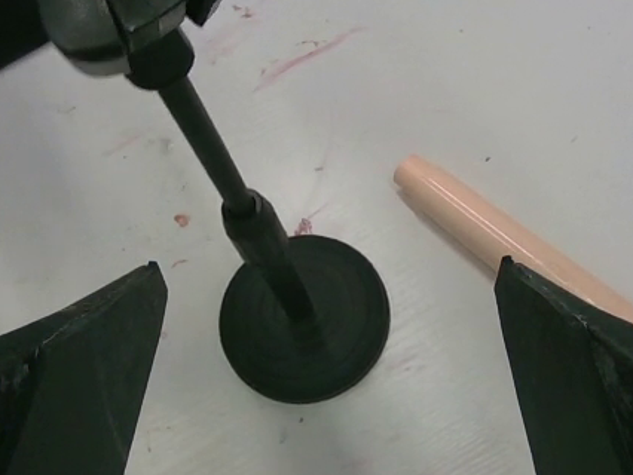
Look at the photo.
<question>Estimate the distance between the camera and the spot at pixel <104, 15>. Measure in cm.</question>
<answer>11.2 cm.</answer>
<question>Distance from the spot at pixel <14, 9> to the spot at pixel <198, 416> (cm)?</question>
<answer>26.3 cm.</answer>
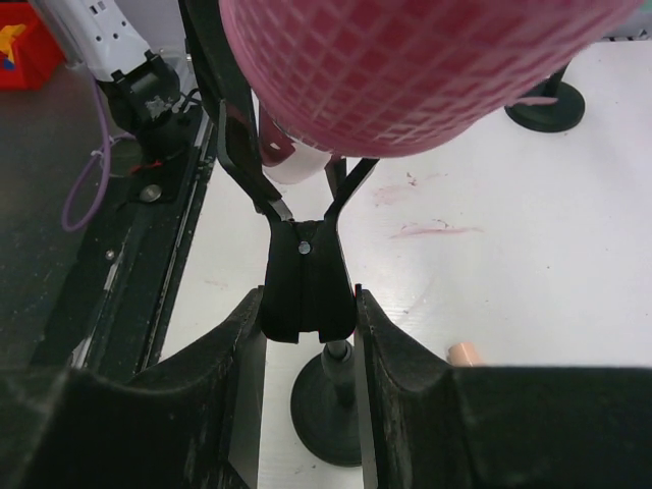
<question>Estimate the distance between the camera and the spot at pixel <251, 136>. Measure in cm.</question>
<answer>17.2 cm.</answer>
<question>Distance from the spot at pixel <288, 374> to the spot at pixel <205, 157> (cm)?</question>
<answer>35.6 cm.</answer>
